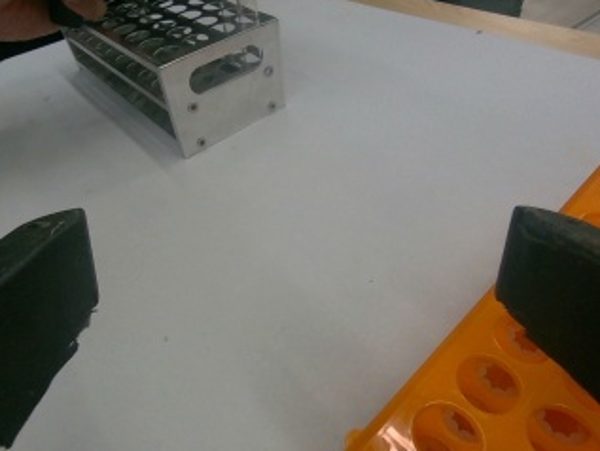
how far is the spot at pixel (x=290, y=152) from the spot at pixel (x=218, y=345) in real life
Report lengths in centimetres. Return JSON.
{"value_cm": 15.9}
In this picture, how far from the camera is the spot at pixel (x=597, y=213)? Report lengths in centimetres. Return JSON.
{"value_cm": 18.1}
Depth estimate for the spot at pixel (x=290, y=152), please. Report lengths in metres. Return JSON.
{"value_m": 0.307}
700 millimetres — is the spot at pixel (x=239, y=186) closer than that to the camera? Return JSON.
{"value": true}
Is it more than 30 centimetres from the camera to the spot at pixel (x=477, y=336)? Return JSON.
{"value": false}
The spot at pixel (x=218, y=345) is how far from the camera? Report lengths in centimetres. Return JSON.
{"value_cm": 20.0}
